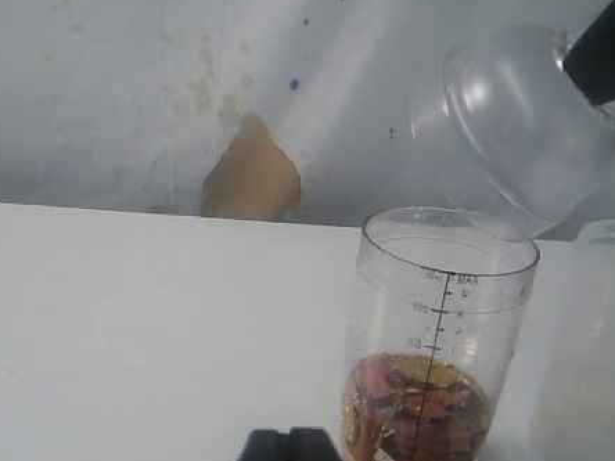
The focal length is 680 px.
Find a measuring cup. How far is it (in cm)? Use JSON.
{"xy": [442, 288], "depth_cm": 30.3}
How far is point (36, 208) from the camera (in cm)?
71.8
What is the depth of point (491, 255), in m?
0.358
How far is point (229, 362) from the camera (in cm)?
48.8
